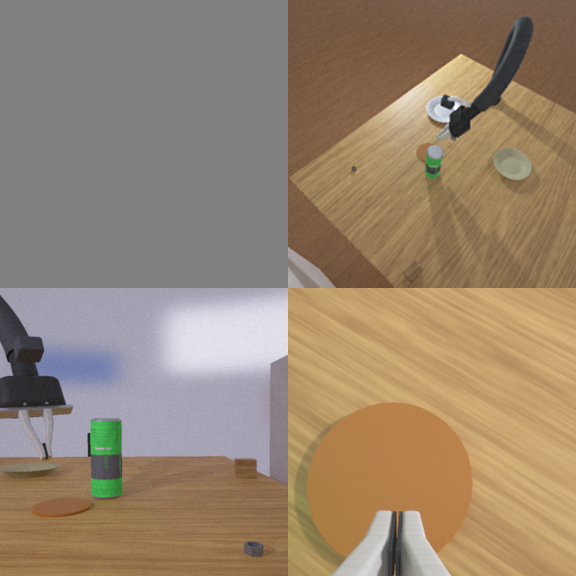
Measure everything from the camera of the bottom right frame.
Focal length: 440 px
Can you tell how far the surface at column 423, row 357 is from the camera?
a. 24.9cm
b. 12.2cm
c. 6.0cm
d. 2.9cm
a
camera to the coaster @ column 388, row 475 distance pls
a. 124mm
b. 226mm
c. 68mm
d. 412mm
b
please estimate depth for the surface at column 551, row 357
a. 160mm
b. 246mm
b
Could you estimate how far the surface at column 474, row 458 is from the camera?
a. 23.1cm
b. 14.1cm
a
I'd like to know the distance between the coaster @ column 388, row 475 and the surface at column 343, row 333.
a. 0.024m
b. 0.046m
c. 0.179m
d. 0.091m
d
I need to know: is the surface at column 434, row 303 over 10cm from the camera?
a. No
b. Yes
b
